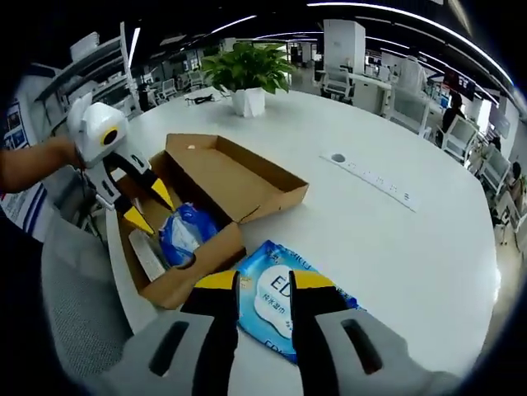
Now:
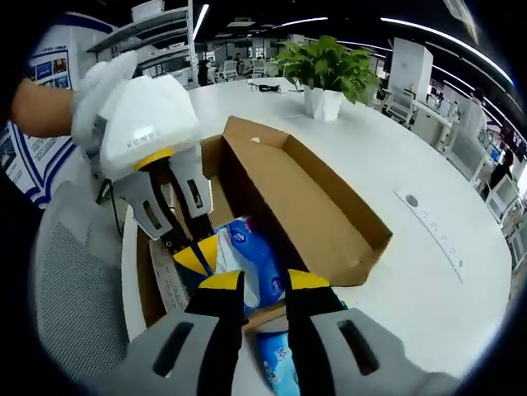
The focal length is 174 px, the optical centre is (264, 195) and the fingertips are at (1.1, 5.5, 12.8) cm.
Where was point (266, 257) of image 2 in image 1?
[206, 221]
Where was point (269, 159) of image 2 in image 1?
[204, 159]
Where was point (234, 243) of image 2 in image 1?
[184, 219]
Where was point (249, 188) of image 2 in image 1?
[191, 183]
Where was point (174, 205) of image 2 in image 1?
[142, 212]
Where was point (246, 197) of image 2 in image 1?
[190, 189]
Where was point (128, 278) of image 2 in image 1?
[119, 272]
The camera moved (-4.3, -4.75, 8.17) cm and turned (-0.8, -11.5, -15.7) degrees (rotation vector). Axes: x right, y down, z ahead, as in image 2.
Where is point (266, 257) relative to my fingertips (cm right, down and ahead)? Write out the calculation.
Same point in image 1: (206, 221)
Lens distortion: small
Corrected for the turn = (206, 221) rotated by (0.8, 11.5, 15.7) degrees = (238, 206)
Shift in y = 206 - 257 = -51 px
Pixels from centre = 206 - 195 = 11 px
Depth = (focal length * move down - pixels from centre * move ahead) / shift = (174 * (-4.75) - 11 * 8.17) / (-51) = (-826.5 - 89.87) / (-51) = -916.37 / (-51) = 18.0 cm
Right of the camera ~ 0.2 cm
Down from the camera ~ 6.6 cm
Offset = (right, down, depth) - fingertips = (0.2, 6.6, 18.0) - (1.1, 5.5, 12.8) = (-0.9, 1.1, 5.2) cm
Between the fingers? no
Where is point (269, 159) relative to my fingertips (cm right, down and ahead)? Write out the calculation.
Same point in image 1: (204, 159)
Lens distortion: too large to triangulate
Depth ~ 30.7 cm
Right of the camera = (x - centre x) * depth / focal length = (269 - 264) * 30.7 / 174 = 0.9 cm
Down from the camera = (y - centre y) * depth / focal length = (159 - 195) * 30.7 / 174 = -6.4 cm
Offset = (right, down, depth) - fingertips = (0.9, -6.4, 30.7) - (1.1, 5.5, 12.8) = (-0.2, -11.9, 17.9) cm
Between the fingers? no
